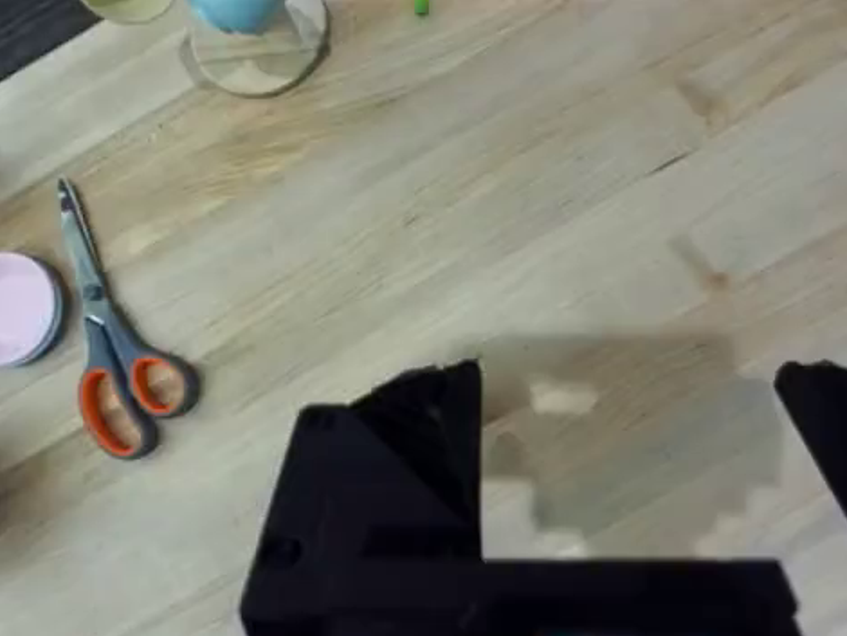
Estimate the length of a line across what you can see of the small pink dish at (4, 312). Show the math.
Real size ≈ 7.9 cm
Edge pixels: (4, 253), (4, 364)
Size in pixels = 364 - 253 = 111 px
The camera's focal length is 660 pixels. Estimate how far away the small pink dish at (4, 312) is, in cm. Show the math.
Depth = focal length · real size / size in pixels = 660 · 7.9 / 111 = 47.0 cm
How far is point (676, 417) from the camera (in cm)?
41.4
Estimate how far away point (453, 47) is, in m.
0.464
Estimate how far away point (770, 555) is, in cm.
39.8
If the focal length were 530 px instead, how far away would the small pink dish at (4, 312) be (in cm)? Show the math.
Depth = focal length · real size / size in pixels = 530 · 7.9 / 111 = 37.7 cm
